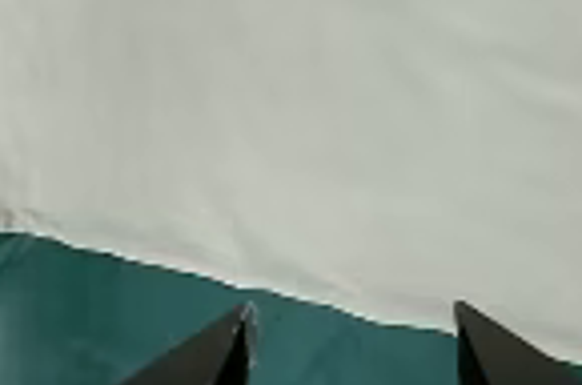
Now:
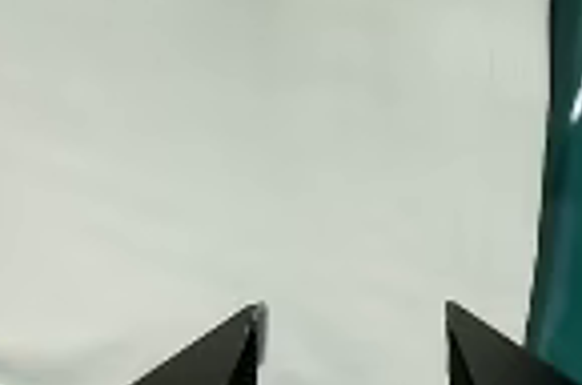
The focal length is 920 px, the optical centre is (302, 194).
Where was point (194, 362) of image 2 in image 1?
on the gripper
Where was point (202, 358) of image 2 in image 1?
on the gripper
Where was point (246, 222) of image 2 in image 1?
[532, 161]
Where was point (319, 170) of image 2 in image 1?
out of view
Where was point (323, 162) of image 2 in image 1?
out of view
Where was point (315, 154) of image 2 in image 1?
out of view
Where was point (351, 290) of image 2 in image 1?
out of view
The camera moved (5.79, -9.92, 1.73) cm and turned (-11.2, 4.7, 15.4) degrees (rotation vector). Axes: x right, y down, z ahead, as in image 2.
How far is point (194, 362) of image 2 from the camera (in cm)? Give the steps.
Same point in image 1: it moves with the camera, so can't triangulate
Depth by eye ~ 13.9 cm
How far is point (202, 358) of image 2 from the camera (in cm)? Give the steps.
Same point in image 1: it moves with the camera, so can't triangulate
Depth by eye ~ 14.0 cm
